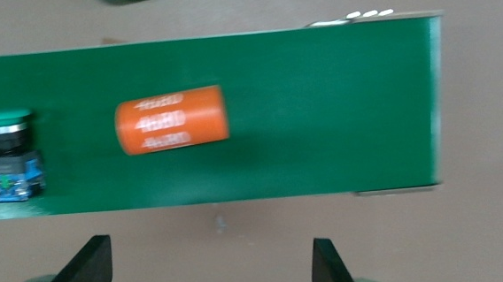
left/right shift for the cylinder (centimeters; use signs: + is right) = -2.6
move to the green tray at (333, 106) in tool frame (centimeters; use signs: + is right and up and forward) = [9.6, 5.7, 14.4]
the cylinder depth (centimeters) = 25.0
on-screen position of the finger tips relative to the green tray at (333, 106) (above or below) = below
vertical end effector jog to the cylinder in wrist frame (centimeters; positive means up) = 5.2
